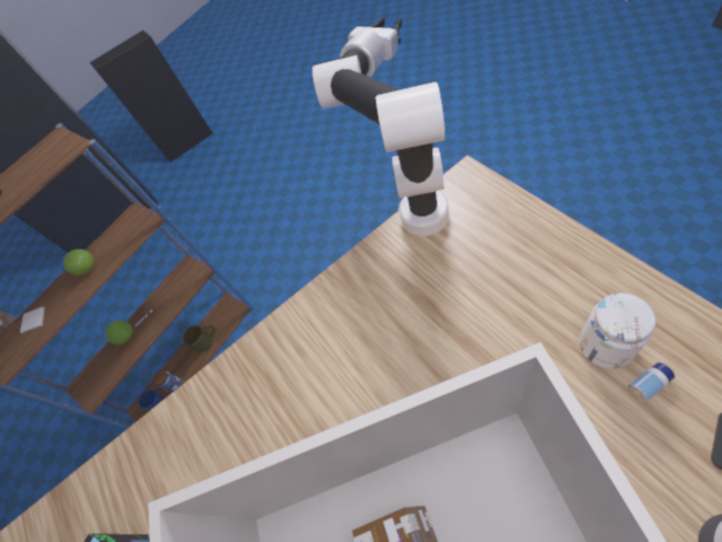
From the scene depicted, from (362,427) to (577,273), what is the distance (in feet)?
1.47

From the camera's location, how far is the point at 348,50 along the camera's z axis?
2.423ft

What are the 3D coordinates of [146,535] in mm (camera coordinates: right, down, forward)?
(-247, 304, 498)

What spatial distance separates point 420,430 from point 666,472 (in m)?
0.30

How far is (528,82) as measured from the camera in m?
2.13

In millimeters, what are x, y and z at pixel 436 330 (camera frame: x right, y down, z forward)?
(116, 92, 671)

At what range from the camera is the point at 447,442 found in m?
0.58

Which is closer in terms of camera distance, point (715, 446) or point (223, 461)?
point (715, 446)

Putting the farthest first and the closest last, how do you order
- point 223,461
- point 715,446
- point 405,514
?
point 223,461 > point 715,446 > point 405,514

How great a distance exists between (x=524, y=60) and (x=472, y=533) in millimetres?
2314

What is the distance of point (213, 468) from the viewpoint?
0.64 m

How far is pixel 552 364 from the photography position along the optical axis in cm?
39.5

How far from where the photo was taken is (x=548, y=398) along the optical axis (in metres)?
0.41

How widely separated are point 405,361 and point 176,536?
362 mm

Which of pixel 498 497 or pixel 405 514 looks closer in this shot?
pixel 405 514

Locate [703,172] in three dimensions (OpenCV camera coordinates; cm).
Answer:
(131.8, -38.0, 166.8)

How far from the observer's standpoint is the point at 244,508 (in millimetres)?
508

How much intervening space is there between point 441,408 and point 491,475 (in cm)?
18.5

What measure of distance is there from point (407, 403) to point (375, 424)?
0.04 m

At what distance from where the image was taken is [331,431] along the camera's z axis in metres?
0.41

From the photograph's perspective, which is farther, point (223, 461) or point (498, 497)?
point (223, 461)

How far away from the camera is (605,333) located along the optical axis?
1.718 ft

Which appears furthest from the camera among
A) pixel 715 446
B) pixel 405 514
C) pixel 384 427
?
pixel 715 446
